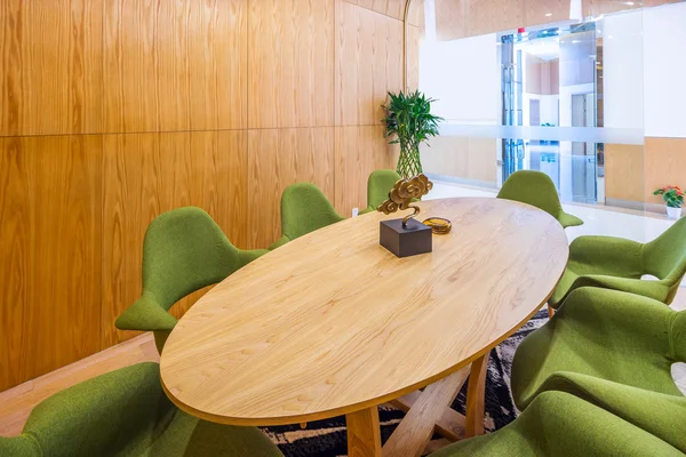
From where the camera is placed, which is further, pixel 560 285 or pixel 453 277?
pixel 560 285

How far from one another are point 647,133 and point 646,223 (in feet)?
3.57

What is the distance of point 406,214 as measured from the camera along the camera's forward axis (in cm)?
294

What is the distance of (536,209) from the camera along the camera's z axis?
312cm

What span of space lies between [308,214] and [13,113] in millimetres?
1815

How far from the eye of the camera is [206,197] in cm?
363

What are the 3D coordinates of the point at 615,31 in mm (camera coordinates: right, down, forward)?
(2695, -1949, 4594)

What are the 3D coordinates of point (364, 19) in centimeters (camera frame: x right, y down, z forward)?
(23, -231, 514)

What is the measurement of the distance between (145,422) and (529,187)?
3.38 metres

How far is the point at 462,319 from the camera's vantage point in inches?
55.9

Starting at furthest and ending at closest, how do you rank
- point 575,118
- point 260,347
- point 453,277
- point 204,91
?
point 575,118 → point 204,91 → point 453,277 → point 260,347

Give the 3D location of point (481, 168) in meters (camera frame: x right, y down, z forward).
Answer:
(1.76, -0.76, 5.88)

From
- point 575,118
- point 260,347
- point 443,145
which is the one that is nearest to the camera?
point 260,347

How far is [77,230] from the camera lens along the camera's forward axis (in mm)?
2881

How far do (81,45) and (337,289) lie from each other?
2336 mm

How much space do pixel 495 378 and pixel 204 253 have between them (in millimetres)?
1755

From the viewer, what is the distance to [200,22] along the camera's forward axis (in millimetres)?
3434

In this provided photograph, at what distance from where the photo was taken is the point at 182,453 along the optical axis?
4.08ft

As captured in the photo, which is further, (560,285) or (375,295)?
(560,285)

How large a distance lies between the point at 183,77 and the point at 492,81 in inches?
148

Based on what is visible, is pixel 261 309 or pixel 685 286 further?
pixel 685 286

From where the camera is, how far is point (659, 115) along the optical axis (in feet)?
16.4

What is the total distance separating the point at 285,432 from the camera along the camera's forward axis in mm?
2219
